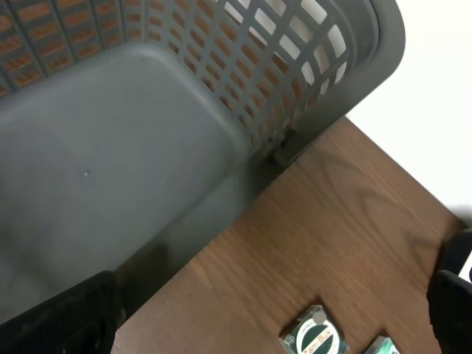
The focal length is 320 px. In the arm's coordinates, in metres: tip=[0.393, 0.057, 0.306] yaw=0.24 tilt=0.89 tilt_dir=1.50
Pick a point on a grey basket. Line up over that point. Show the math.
Grey basket: at (122, 148)
Where the gripper would land: (173, 300)
Gap right in the picture ≈ -0.081 m
Gap up in the picture ≈ 0.162 m
Picture right, in the arm's axes = (cos(yaw), sin(yaw)) = (cos(0.24), sin(0.24)) = (0.971, 0.238)
Picture up, in the arm's axes = (-sin(yaw), cos(yaw)) = (-0.238, 0.971)
Move = gap right × picture right + gap up × picture up = -0.081 × (0.971, 0.238) + 0.162 × (-0.238, 0.971) = (-0.117, 0.138) m
New position = tip + move = (0.393, 0.057) + (-0.117, 0.138) = (0.276, 0.195) m
Length of the move = √((-0.117)² + 0.138²) = 0.181 m
Lined up already (within 0.02 m)? 0.181 ≥ 0.02, so no
